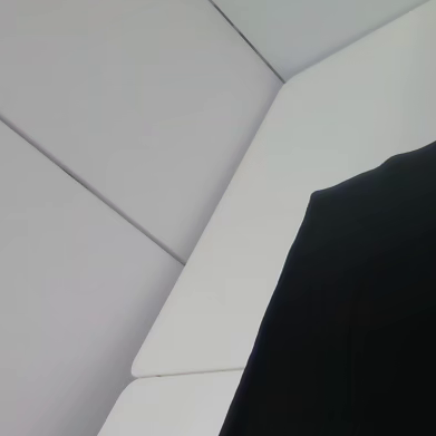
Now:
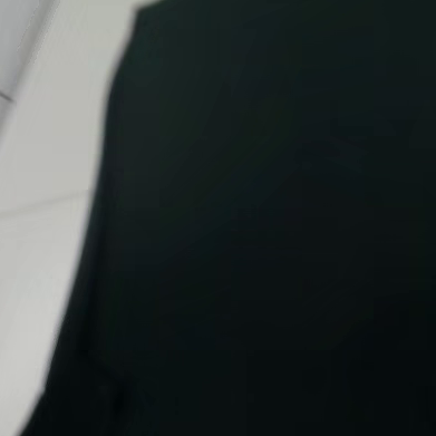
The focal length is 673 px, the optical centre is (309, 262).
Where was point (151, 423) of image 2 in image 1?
out of view
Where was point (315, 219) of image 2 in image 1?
out of view
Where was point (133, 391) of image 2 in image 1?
out of view
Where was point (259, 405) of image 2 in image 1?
out of view
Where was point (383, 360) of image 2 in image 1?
out of view
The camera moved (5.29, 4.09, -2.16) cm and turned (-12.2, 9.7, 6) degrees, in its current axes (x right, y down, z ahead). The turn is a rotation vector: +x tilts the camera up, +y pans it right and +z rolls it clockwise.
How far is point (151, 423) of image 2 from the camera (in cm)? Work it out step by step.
In image 1: out of view, so can't triangulate
Estimated depth ≈ 49.0 cm
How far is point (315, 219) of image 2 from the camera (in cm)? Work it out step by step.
In image 1: out of view, so can't triangulate
Estimated depth ≈ 47.4 cm
